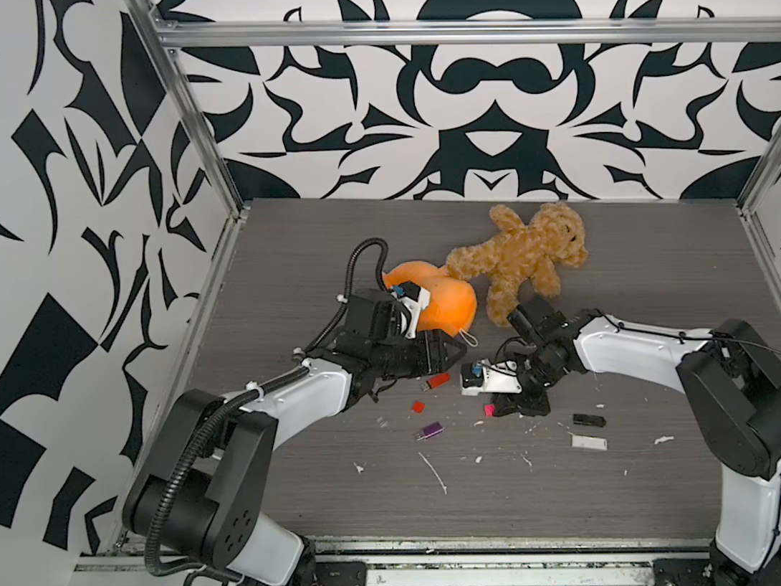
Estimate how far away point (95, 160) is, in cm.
81.7
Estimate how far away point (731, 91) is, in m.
1.06
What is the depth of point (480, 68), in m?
1.01
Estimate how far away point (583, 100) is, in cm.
107.3
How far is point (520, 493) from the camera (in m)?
0.84
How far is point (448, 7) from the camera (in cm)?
93.1
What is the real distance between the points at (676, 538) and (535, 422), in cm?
26.3
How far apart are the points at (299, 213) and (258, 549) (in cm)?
81.9
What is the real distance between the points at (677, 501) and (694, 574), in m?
0.11
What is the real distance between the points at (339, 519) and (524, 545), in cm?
28.0
